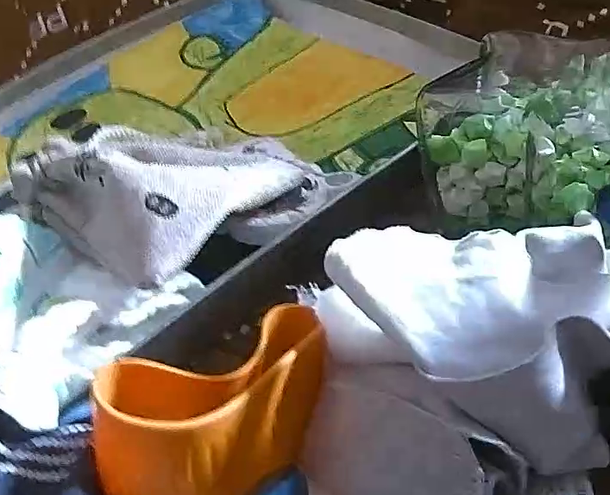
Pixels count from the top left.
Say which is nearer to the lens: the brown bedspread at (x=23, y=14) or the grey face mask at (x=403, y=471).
The grey face mask
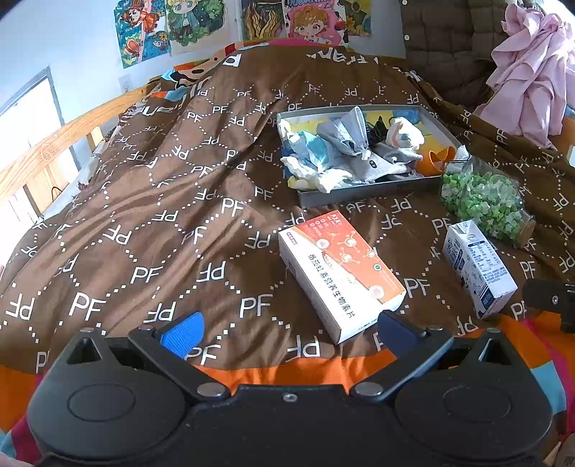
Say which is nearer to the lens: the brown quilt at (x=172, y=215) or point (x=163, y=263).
Point (x=163, y=263)
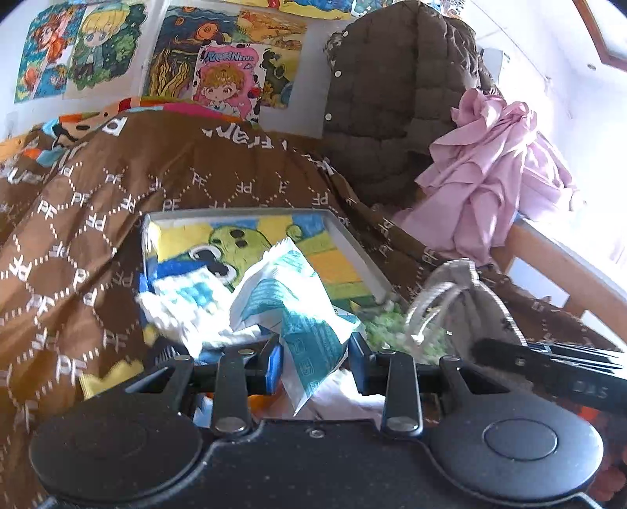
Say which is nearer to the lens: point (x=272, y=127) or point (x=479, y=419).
Point (x=479, y=419)
